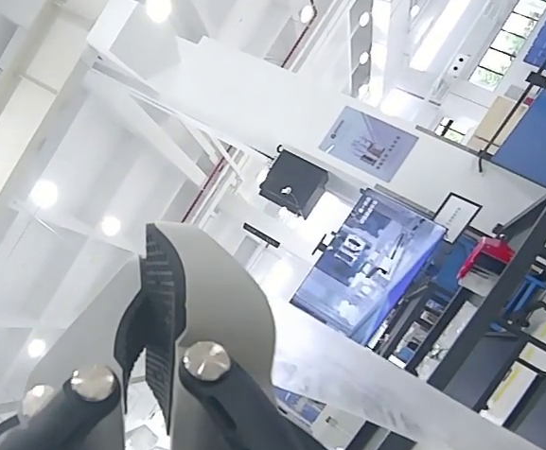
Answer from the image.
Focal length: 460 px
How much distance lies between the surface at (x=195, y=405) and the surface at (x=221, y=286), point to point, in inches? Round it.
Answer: Roughly 1 in.
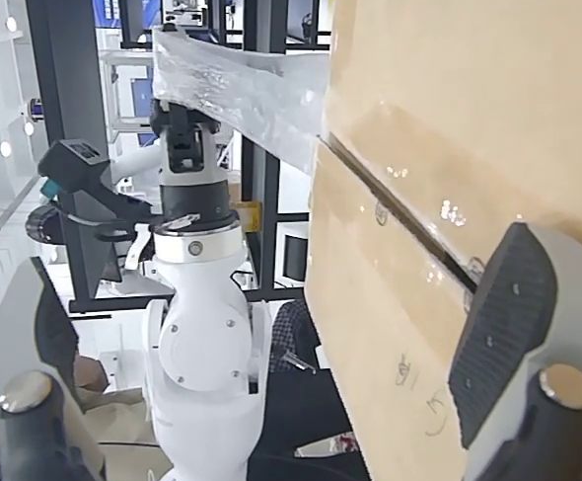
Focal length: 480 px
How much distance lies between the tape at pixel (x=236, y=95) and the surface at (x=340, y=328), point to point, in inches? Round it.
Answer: Roughly 7 in.
